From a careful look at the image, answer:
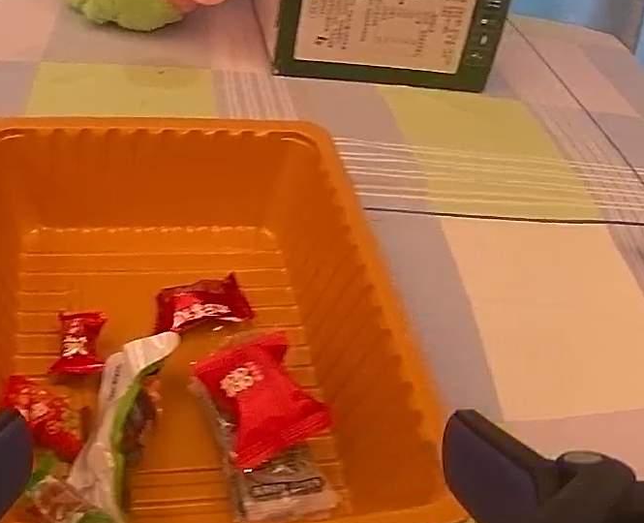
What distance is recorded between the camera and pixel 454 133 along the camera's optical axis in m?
0.594

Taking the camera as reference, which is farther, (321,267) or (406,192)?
(406,192)

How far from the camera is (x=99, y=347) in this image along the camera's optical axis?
366 millimetres

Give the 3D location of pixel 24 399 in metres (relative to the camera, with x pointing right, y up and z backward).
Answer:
(-0.134, -0.064, -0.305)

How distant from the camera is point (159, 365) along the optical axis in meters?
0.334

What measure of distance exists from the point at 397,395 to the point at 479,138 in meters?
0.336

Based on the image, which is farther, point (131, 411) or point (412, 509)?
point (131, 411)

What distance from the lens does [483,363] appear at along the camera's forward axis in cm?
41.4

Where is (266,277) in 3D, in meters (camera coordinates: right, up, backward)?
(-0.033, -0.009, -0.428)

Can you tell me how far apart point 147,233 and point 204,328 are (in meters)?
0.085

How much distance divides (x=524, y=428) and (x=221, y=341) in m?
0.174

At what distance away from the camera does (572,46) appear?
812 mm

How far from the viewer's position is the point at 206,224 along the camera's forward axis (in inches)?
17.61

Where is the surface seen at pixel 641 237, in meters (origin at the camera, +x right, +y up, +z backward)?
(0.256, 0.017, -0.539)

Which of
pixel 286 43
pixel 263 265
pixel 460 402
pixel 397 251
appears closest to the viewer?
pixel 460 402

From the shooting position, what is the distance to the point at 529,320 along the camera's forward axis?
0.449m

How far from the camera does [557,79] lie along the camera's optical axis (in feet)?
2.360

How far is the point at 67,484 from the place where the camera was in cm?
28.4

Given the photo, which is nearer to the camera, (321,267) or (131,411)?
(131,411)

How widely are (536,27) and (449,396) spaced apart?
59.7 cm

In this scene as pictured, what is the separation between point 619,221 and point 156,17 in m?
0.434

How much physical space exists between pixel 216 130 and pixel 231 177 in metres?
0.032

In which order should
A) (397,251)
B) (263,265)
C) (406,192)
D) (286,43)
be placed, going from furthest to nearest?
(286,43) → (406,192) → (397,251) → (263,265)
